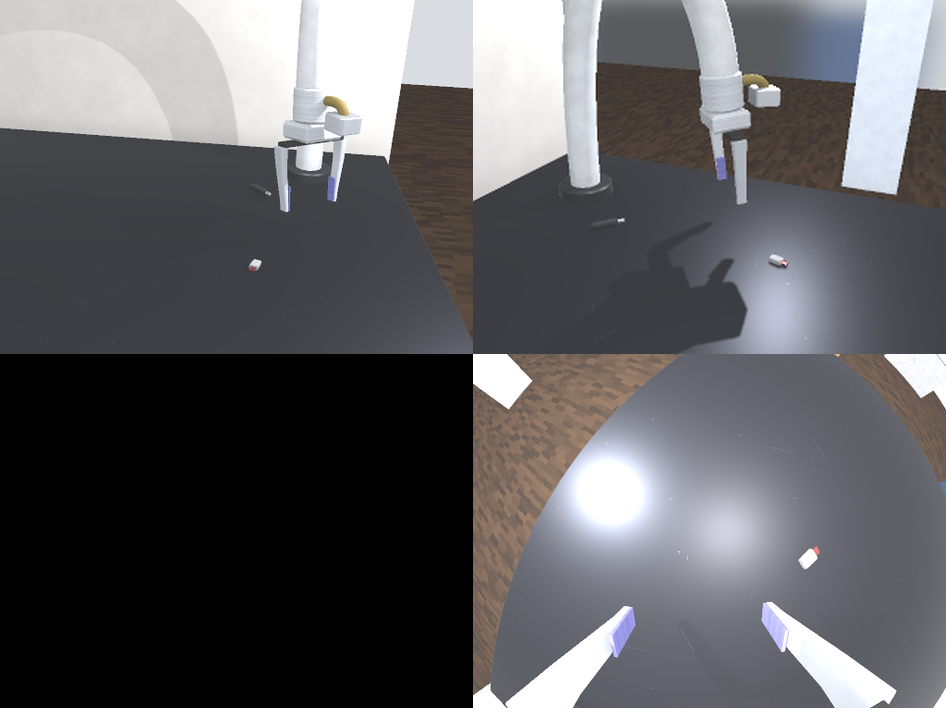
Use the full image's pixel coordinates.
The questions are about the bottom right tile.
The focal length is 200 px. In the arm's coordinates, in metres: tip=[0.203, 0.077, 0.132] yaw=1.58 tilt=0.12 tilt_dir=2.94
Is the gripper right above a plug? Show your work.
Plug: pixel (809, 558)
Spot straight below the gripper: (695, 594)
Gap right in the picture ≈ 0.110 m
Gap up in the picture ≈ 0.028 m
Picture right, in the arm's axes = (cos(yaw), sin(yaw)) = (cos(1.58), sin(1.58)) = (-0.009, 1.000)
Picture up, in the arm's axes = (-sin(yaw), cos(yaw)) = (-1.000, -0.009)
Move = gap right × picture right + gap up × picture up = 0.110 × (-0.009, 1.000) + 0.028 × (-1.000, -0.009) = (-0.029, 0.110) m
New position = tip + move = (0.203, 0.077) + (-0.029, 0.110) = (0.174, 0.187) m
Distance to move = √((-0.029)² + 0.110²) = 0.114 m
Lined up (within 0.02 m)? 0.114 ≥ 0.02, so no
